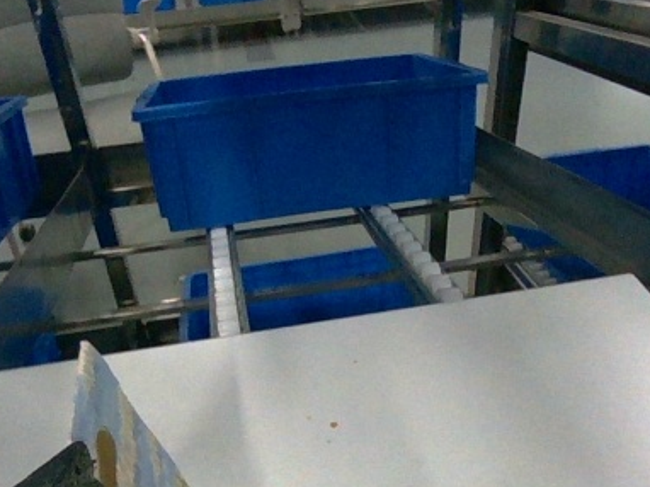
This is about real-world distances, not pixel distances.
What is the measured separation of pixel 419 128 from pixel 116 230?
0.594 meters

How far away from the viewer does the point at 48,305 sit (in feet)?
2.768

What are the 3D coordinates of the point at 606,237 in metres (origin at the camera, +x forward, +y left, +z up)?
(0.784, -0.323, 0.006)

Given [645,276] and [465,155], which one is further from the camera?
[465,155]

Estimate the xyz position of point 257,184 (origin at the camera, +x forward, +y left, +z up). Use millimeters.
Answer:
(930, 90, 77)

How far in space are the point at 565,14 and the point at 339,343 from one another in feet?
2.456

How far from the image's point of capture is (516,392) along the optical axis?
469mm

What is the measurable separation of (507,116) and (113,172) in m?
0.687

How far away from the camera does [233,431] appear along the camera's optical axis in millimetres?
451

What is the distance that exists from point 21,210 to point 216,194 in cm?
33.2

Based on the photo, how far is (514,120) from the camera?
1177 millimetres

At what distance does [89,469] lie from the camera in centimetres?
9.5

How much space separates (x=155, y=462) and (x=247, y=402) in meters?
0.152

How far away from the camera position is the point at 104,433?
0.269 meters

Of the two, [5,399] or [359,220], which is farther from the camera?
[359,220]

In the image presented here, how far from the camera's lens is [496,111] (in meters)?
1.176

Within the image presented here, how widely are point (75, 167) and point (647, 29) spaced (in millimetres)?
875

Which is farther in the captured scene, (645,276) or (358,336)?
(645,276)

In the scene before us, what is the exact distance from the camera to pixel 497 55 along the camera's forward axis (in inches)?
44.80

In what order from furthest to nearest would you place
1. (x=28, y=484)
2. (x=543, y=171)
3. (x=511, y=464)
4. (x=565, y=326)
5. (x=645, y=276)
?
(x=543, y=171)
(x=645, y=276)
(x=565, y=326)
(x=511, y=464)
(x=28, y=484)

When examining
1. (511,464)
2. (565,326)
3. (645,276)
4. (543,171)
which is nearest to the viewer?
(511,464)

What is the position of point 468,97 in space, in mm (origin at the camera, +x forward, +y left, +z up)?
(932, -193, 192)

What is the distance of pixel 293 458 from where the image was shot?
1.402ft
